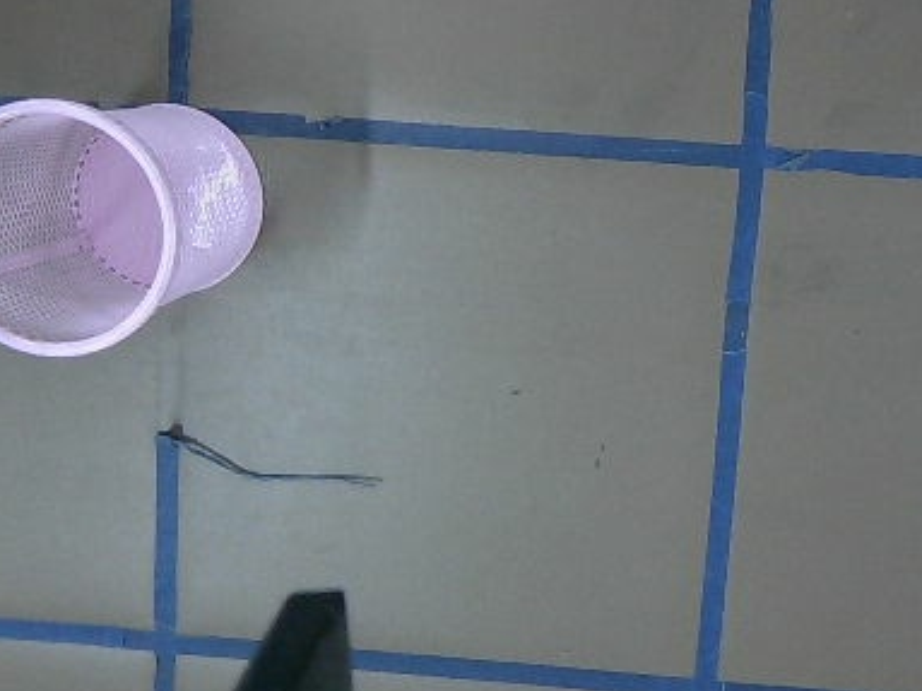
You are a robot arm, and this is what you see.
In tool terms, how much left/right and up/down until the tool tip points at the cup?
Left: 0.237m, then up: 0.021m.
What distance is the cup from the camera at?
0.484m.
